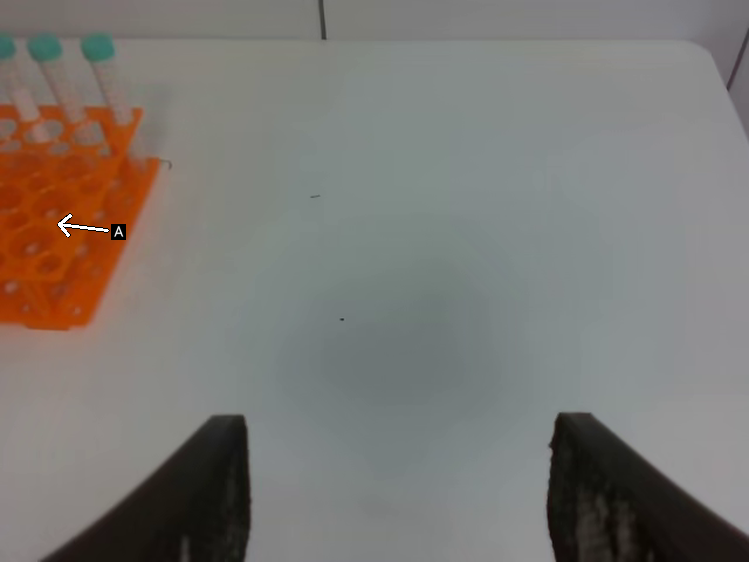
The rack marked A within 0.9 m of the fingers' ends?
Yes
